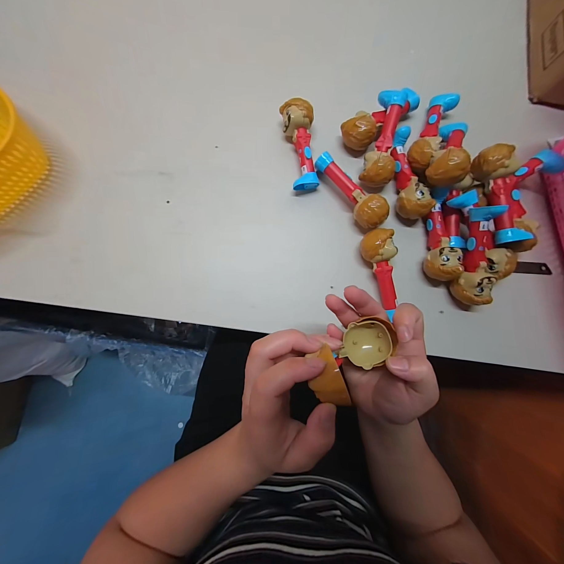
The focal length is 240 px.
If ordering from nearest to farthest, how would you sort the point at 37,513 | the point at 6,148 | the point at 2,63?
the point at 6,148 → the point at 2,63 → the point at 37,513

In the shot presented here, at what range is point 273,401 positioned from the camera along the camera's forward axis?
155 mm

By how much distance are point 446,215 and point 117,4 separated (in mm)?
730

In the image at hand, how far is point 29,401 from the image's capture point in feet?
3.189

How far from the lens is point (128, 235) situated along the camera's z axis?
35.8 centimetres

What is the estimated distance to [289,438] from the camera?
182 mm

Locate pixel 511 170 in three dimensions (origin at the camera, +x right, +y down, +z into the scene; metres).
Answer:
(0.281, -0.136, 0.297)

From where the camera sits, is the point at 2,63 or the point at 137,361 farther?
the point at 137,361

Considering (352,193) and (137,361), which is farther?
(137,361)

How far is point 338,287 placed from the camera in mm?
352

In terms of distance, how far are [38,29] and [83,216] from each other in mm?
373

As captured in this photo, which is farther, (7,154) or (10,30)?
(10,30)

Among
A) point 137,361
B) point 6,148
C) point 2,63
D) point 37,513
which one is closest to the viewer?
point 6,148

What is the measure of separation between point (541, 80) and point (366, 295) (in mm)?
481

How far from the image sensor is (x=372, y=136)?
0.339 m

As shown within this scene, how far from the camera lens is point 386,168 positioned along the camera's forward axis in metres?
0.324

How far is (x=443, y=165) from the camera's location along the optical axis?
293 mm

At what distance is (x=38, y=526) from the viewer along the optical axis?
1.016 m

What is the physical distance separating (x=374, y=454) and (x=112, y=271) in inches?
16.58

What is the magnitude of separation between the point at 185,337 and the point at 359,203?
0.629m

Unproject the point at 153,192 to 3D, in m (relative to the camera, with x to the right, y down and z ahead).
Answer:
(-0.187, -0.130, 0.355)

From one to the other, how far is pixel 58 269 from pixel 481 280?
0.567 meters

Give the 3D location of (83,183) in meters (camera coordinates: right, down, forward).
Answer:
(-0.284, -0.142, 0.349)
